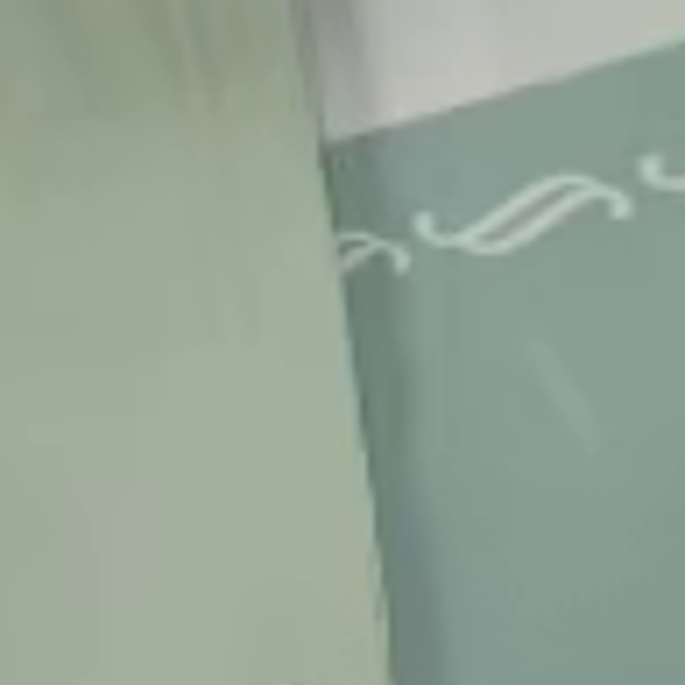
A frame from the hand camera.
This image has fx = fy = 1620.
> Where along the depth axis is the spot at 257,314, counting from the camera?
28.7 centimetres
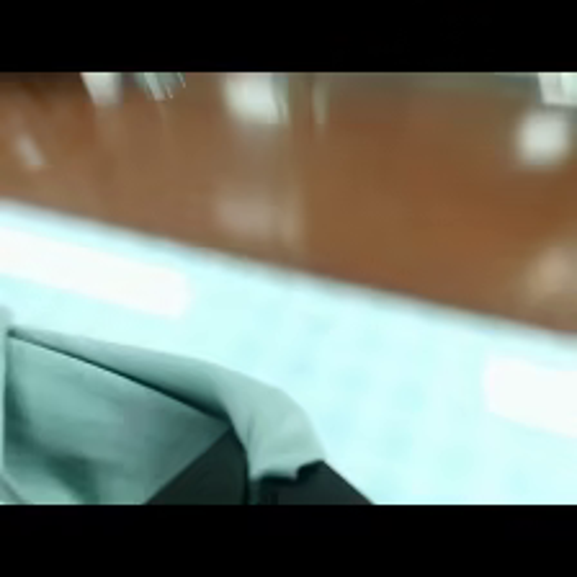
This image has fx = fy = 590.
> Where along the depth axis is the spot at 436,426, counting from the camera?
75.4 centimetres
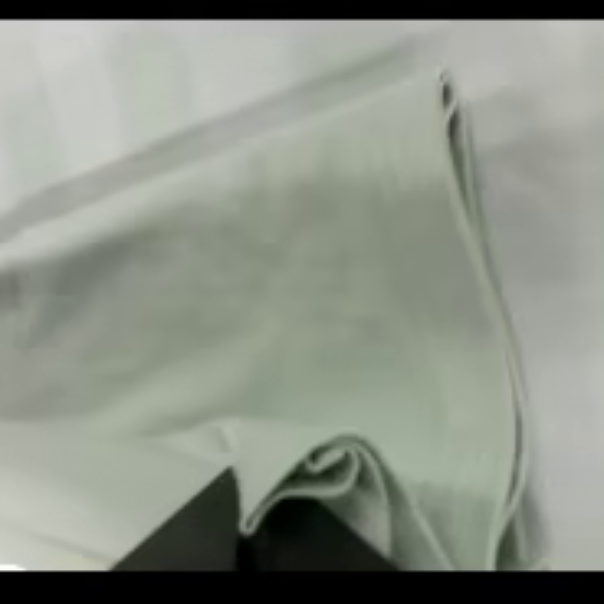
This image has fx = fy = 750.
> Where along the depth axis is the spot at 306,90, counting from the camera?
22.3 centimetres
